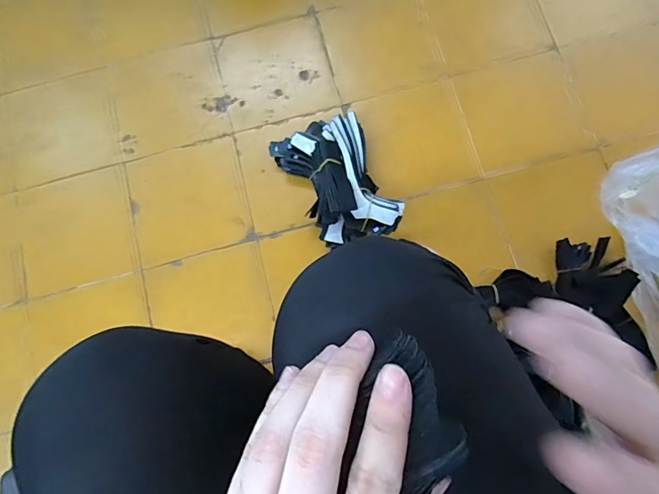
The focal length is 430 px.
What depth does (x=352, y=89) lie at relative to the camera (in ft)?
2.52

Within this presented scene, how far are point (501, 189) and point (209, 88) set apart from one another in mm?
540

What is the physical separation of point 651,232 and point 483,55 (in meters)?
0.42

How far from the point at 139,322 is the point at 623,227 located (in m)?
0.73

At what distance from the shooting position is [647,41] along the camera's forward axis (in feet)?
2.36

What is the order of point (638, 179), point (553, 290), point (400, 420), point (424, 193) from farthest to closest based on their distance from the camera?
point (424, 193) → point (553, 290) → point (638, 179) → point (400, 420)

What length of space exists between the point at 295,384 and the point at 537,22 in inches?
33.50

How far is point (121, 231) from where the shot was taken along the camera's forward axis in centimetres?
74.0

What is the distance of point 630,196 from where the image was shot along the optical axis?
55.5cm

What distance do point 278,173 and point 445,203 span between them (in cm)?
28.7

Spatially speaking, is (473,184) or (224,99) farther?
(224,99)

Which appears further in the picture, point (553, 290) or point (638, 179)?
point (553, 290)

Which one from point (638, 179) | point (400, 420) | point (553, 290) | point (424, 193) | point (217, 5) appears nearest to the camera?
point (400, 420)

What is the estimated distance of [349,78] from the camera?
77.5cm

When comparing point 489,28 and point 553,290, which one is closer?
point 553,290

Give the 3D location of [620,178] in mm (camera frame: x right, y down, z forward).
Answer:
(388, -91, 561)

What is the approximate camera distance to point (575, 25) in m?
0.76

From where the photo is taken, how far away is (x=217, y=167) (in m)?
0.76

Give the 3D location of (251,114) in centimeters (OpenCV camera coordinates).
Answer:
(-13.7, -23.5, 77.1)

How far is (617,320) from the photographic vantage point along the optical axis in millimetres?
627

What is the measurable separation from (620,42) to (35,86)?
1049 mm

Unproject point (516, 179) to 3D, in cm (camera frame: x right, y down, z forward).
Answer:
(31.2, -11.2, 70.9)

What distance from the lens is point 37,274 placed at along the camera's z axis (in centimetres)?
73.7
